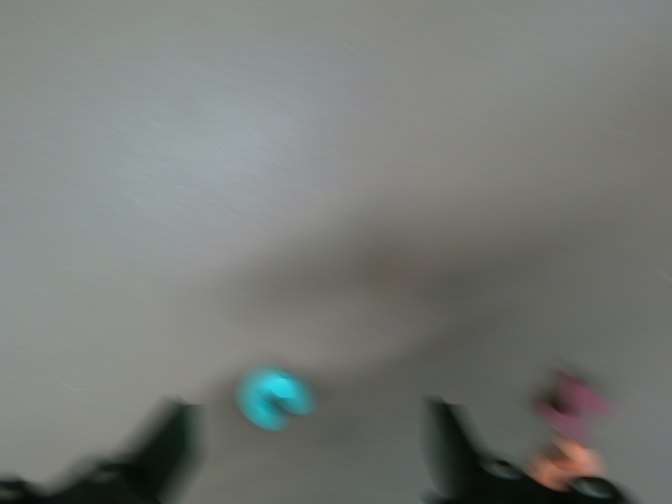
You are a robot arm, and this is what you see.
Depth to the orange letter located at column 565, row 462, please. Approx. 0.196 meters.
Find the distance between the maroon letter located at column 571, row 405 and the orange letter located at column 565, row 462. Approx. 0.032 meters.
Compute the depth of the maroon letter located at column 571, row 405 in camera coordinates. Approx. 0.188 meters.
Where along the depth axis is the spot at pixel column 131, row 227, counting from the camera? Approx. 0.174 meters.
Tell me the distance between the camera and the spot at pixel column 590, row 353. Approx. 0.193 meters.
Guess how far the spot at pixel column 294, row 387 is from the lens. Approx. 0.178 meters.
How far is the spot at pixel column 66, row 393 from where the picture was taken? Approx. 0.181 meters.
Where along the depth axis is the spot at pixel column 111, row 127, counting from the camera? Approx. 0.169 meters.
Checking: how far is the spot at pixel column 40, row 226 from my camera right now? Approx. 0.172 meters.
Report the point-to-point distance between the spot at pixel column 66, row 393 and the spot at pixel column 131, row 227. Approx. 0.081 meters.
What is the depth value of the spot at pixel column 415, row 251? Approx. 0.183 meters.
